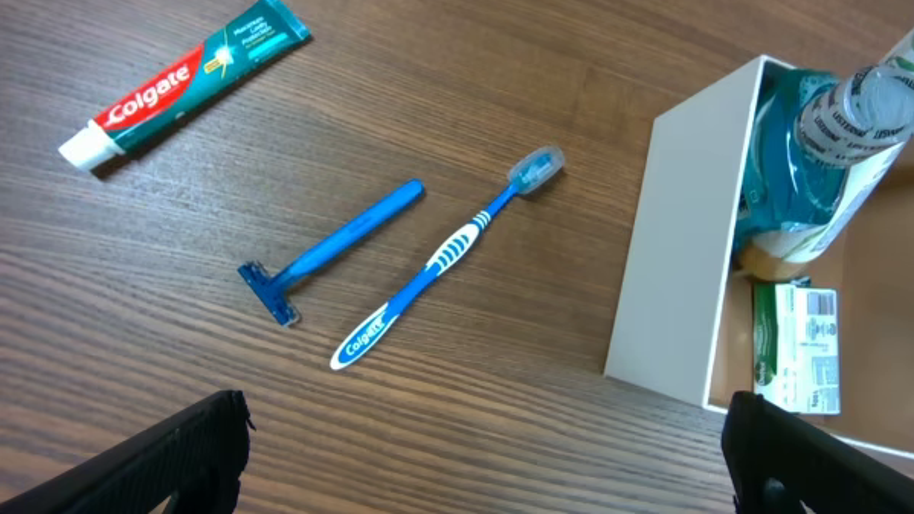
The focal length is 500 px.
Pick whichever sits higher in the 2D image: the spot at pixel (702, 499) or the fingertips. The fingertips
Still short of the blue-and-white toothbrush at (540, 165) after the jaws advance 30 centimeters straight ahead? No
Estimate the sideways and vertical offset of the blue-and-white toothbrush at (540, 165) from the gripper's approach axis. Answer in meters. Right by 0.033 meters; down by 0.021 meters
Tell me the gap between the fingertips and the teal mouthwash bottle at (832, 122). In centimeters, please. 19.8 centimeters
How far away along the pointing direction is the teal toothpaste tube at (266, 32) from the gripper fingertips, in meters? 0.240 meters
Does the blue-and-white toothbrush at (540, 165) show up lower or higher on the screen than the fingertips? Higher
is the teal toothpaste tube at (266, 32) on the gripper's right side No
